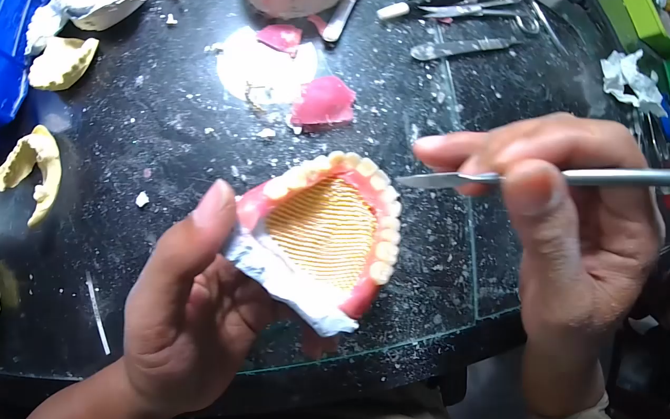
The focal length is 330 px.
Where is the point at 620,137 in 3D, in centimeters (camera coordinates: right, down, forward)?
(8.6, -2.5, 6.8)

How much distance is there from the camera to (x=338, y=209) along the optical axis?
0.139m

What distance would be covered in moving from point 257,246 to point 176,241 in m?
0.029

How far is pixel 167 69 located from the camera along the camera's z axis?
0.187 meters

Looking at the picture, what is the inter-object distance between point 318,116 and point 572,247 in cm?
15.5

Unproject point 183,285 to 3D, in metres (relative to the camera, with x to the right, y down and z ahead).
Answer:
(-0.050, 0.023, 0.096)

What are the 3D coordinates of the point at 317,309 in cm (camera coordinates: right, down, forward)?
(-0.6, 3.3, 10.3)

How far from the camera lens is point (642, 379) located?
37.46 inches

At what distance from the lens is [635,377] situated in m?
1.012

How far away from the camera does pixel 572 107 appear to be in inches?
9.63

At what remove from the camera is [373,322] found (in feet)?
0.665

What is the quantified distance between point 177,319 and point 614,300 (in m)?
0.160

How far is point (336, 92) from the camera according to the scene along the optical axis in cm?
19.5

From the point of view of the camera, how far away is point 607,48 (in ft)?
0.865

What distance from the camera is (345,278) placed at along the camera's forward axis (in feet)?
0.396
